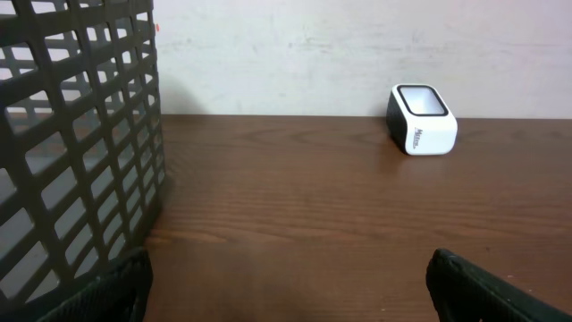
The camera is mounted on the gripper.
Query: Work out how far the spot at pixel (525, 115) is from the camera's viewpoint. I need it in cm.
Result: 64.1 centimetres
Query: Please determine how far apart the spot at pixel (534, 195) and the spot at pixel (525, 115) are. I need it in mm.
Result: 335 millimetres
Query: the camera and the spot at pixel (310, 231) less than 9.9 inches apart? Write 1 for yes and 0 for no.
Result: 0
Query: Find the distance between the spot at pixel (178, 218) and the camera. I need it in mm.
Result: 343 millimetres
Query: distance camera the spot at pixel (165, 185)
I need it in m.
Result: 0.396 metres
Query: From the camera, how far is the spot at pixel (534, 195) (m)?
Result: 0.404 metres
